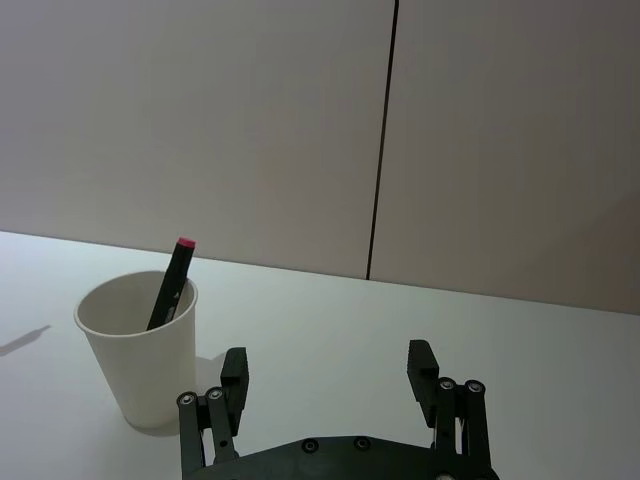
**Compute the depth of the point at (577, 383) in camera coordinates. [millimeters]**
~415 mm

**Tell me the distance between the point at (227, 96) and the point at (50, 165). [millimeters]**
~296 mm

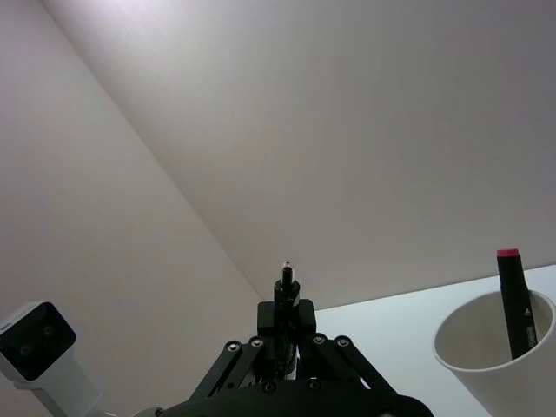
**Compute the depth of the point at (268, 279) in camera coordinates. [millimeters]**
~931 mm

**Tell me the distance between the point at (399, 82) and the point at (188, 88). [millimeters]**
~448 mm

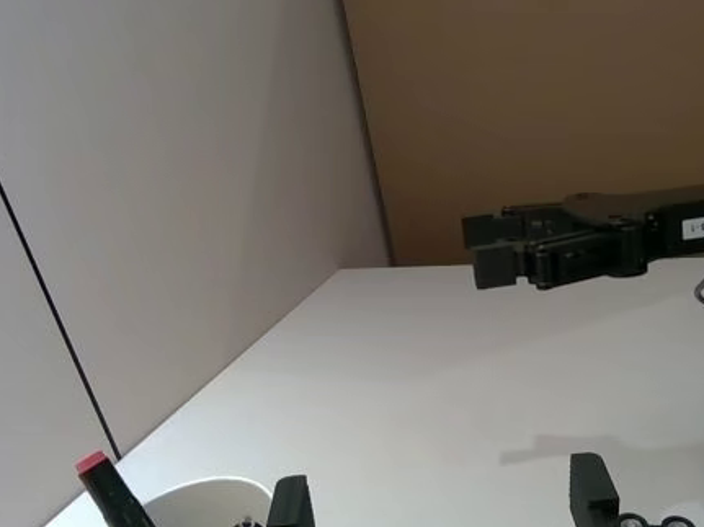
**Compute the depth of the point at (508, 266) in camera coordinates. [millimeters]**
~283 mm

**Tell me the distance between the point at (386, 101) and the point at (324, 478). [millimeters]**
~580 mm

